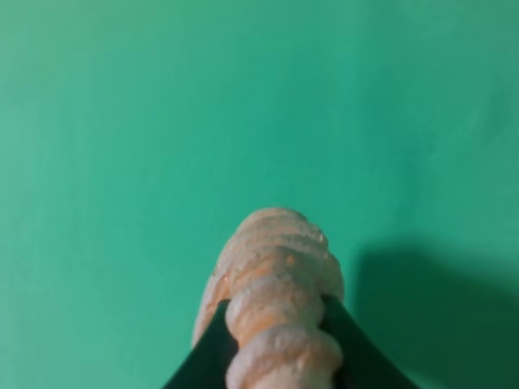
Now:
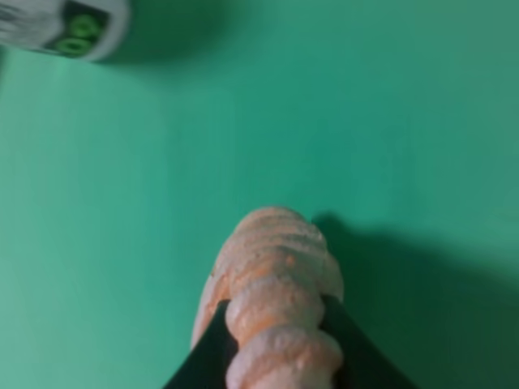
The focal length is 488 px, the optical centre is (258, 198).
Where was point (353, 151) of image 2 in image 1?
out of view
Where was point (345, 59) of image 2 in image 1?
out of view
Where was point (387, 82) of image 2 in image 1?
out of view
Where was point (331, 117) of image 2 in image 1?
out of view
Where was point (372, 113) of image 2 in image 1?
out of view
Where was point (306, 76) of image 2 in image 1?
out of view
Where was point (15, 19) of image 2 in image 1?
out of view
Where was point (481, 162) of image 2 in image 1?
out of view
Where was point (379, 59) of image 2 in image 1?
out of view
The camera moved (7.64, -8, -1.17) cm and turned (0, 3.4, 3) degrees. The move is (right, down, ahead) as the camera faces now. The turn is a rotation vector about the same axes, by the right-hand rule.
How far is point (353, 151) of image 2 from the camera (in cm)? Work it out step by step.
Match in image 1: out of view, so can't triangulate
Depth by eye ≈ 20.2 cm
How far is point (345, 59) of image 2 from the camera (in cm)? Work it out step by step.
Match in image 1: out of view, so can't triangulate
Depth by eye ≈ 20.7 cm
